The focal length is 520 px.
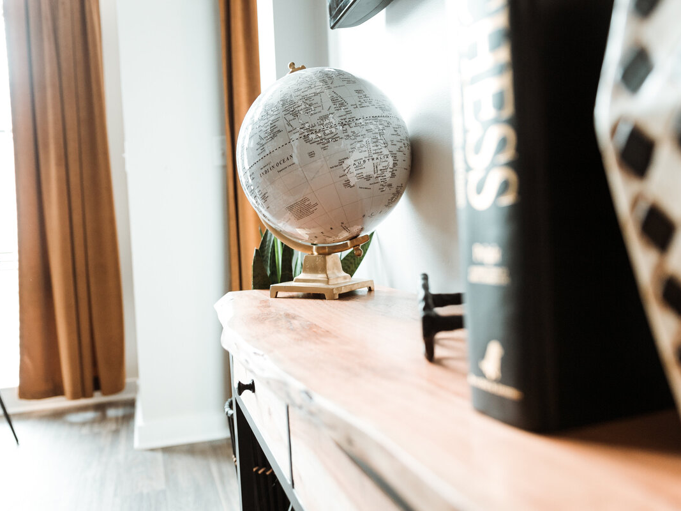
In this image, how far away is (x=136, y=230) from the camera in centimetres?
237

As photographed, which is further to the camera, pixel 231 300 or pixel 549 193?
pixel 231 300

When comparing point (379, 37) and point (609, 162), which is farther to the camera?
point (379, 37)

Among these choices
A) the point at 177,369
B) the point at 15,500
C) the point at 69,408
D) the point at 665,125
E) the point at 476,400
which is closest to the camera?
the point at 665,125

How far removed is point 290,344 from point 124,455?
2207mm

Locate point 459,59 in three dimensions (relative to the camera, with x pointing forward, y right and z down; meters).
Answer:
(0.30, 0.07, -0.11)

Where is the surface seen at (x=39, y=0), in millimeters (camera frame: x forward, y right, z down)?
(2909, -1659, -1402)

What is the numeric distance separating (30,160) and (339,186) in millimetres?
2782

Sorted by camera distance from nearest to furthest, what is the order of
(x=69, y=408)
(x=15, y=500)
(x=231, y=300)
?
(x=231, y=300), (x=15, y=500), (x=69, y=408)

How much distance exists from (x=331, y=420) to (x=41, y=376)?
324 centimetres

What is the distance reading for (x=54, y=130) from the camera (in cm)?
293

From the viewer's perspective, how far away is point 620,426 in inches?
11.0

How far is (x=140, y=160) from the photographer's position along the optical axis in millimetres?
2378

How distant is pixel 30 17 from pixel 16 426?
2.21 meters

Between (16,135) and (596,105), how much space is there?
3338mm

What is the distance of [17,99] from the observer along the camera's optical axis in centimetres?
290

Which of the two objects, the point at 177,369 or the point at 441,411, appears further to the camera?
the point at 177,369

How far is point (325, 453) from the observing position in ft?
1.48

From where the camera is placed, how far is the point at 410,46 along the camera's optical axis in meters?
0.91

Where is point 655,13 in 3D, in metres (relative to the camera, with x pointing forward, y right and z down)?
(0.20, 0.13, -0.10)

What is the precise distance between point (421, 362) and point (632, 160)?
0.26 metres

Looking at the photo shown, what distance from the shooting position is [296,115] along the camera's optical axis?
2.56ft

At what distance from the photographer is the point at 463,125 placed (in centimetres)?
30
